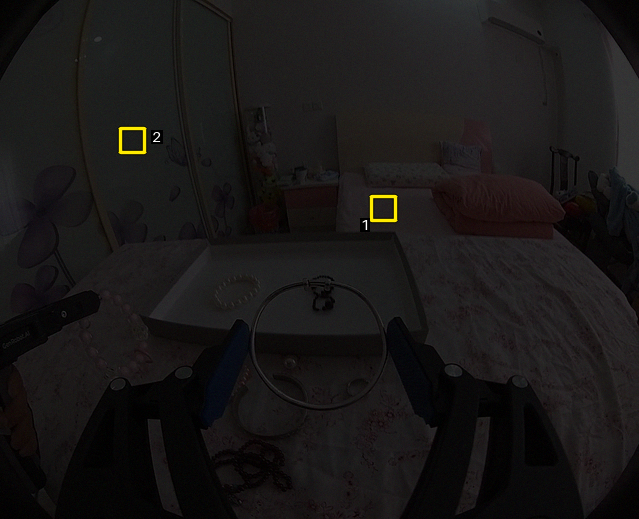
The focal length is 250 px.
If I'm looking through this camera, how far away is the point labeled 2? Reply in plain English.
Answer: Depth: 86.3 cm.
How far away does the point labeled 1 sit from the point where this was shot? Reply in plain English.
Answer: 138.4 cm.
